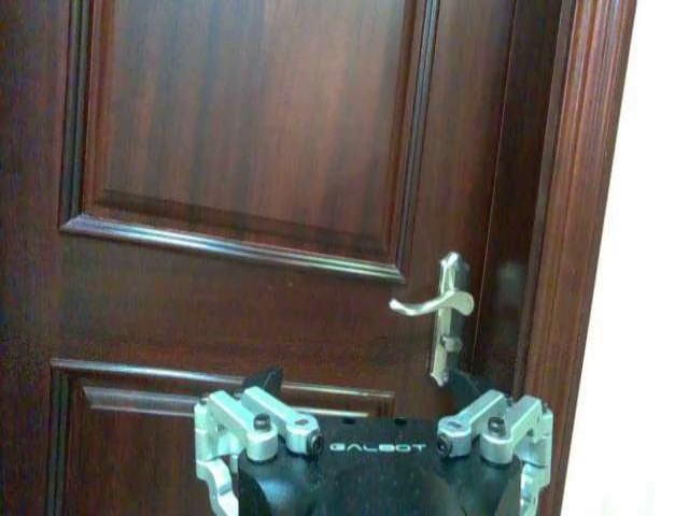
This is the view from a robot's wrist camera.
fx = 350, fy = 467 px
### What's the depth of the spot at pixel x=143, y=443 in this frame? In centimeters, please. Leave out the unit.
45.0

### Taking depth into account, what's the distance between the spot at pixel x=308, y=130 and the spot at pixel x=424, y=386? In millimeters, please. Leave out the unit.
310

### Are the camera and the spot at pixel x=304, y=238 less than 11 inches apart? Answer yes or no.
no

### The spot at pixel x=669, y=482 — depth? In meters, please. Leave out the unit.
0.466

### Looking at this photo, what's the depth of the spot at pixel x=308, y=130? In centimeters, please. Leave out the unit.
45.8

